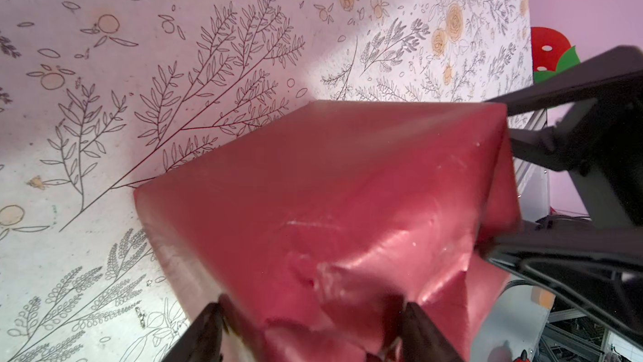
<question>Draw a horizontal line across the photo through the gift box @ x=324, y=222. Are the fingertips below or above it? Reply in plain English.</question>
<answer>The fingertips appear below the gift box @ x=324, y=222 in the photo.</answer>
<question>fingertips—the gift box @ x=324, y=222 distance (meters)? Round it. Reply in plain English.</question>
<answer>My estimate: 0.03 m.</answer>
